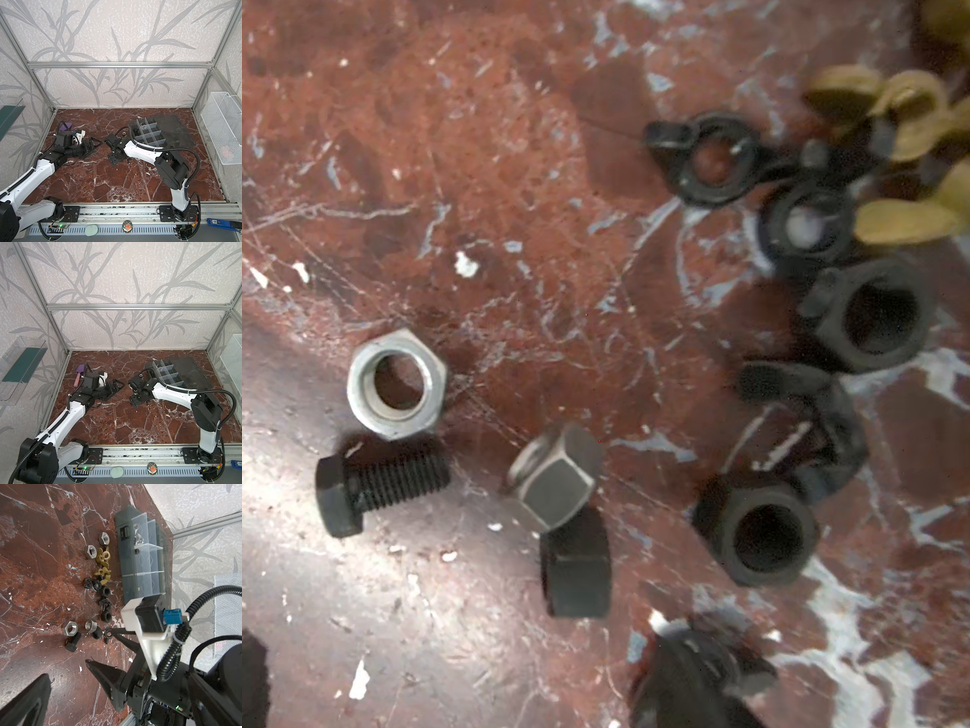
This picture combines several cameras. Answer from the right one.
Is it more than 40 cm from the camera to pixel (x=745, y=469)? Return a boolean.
false
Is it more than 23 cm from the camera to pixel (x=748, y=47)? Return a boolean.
false
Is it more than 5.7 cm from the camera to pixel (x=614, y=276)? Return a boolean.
true
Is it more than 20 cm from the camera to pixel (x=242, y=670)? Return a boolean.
false
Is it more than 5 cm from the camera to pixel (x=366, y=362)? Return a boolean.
true
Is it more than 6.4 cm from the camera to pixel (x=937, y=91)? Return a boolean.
true
